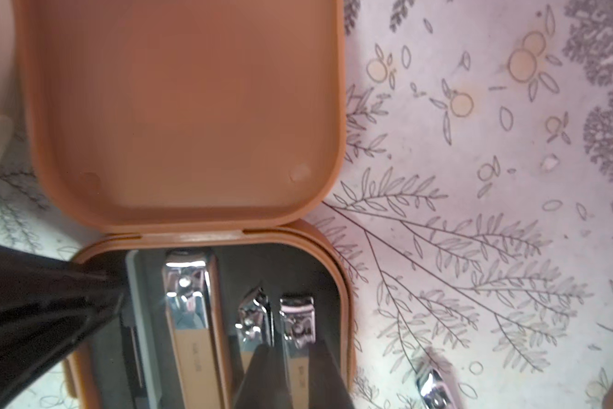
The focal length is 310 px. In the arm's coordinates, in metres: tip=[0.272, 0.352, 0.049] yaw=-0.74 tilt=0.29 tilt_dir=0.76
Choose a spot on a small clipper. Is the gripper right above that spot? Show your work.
Small clipper: pixel (296, 306)
Where the gripper would land: (290, 319)
Gap right in the image ≈ 0.002 m
Gap up in the image ≈ 0.004 m
Image right, in the arm's axes = (cos(yaw), sin(yaw)) = (cos(-0.74), sin(-0.74)) = (0.738, -0.674)
Image up, in the arm's axes = (-sin(yaw), cos(yaw)) = (0.674, 0.738)
Move = gap right × image right + gap up × image up = 0.002 × (0.738, -0.674) + 0.004 × (0.674, 0.738) = (0.004, 0.002) m
Target = tip + move = (0.272, 0.352) + (0.004, 0.002) = (0.276, 0.354) m
Length of the move = √(0.004² + 0.002²) = 0.004 m
Lined up (within 0.02 m)? 0.004 < 0.02, so yes
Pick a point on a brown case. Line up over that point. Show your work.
Brown case: pixel (179, 28)
Where the gripper would land: (290, 319)
Gap right in the image ≈ -0.039 m
Gap up in the image ≈ 0.099 m
Image right, in the arm's axes = (cos(yaw), sin(yaw)) = (cos(-0.74), sin(-0.74)) = (0.738, -0.674)
Image up, in the arm's axes = (-sin(yaw), cos(yaw)) = (0.674, 0.738)
Move = gap right × image right + gap up × image up = -0.039 × (0.738, -0.674) + 0.099 × (0.674, 0.738) = (0.038, 0.099) m
Target = tip + move = (0.272, 0.352) + (0.038, 0.099) = (0.310, 0.451) m
Length of the move = √(0.038² + 0.099²) = 0.106 m
Lined up before moving (within 0.02 m)? 0.106 ≥ 0.02, so no
